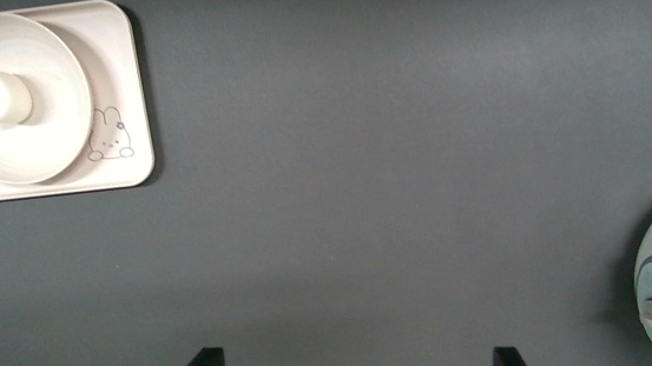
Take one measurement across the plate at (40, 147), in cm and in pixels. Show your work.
Real size ≈ 18.3 cm
Opposite edges: (46, 28), (46, 179)
Size in the image = 179 - 28 = 151 px
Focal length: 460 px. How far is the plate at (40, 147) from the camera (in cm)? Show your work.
Depth = focal length × real size / size in the image = 460 × 18.3 / 151 = 55.7 cm
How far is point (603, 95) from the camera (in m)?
0.529
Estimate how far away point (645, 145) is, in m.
0.534
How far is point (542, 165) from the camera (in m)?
0.544
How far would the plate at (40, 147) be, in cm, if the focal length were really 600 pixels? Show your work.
Depth = focal length × real size / size in the image = 600 × 18.3 / 151 = 72.7 cm
